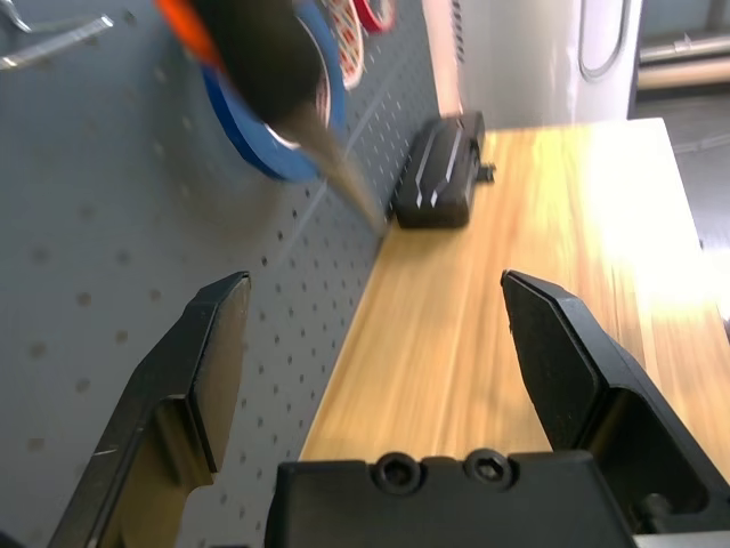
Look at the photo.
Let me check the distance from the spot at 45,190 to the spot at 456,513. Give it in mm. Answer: 174mm
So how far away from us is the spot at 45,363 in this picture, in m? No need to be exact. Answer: 0.16m
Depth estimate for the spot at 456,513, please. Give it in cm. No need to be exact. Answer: 6cm
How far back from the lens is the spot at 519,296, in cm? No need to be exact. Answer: 12cm
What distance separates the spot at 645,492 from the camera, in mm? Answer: 77mm
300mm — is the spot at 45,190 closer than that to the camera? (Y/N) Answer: Y
